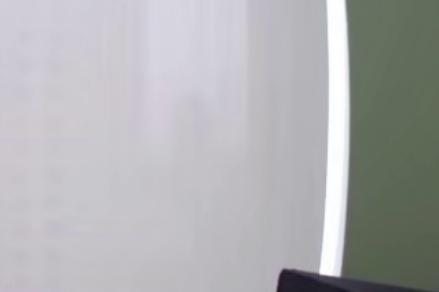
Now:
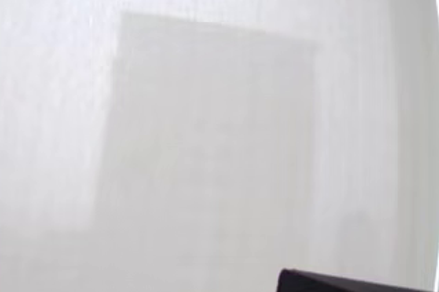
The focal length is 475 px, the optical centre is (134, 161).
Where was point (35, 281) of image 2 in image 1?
out of view
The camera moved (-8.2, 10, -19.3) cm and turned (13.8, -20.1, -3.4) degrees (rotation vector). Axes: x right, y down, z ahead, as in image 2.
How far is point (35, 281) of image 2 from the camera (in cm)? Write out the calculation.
In image 1: out of view, so can't triangulate
Estimated depth ≈ 63.8 cm
